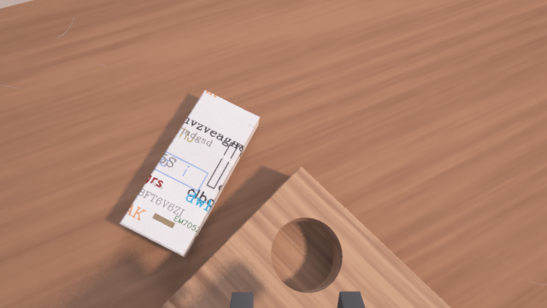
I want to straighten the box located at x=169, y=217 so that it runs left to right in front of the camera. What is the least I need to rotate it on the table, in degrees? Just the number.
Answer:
64
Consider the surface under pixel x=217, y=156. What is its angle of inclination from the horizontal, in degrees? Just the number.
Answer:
0
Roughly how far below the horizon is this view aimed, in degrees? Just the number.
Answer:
70
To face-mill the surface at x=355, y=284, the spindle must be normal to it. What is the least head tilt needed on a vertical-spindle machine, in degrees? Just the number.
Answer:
0
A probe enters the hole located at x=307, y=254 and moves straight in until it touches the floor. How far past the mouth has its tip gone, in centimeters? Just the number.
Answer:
1.7
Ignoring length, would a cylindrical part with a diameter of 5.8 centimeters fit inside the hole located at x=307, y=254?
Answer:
nope
